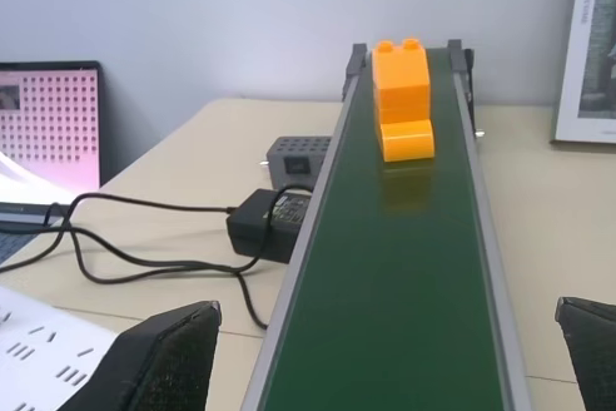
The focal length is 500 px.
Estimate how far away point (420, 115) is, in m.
0.313
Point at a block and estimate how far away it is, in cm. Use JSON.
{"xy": [402, 100], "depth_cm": 30.5}
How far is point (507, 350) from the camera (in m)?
0.183
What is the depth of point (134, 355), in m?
0.071
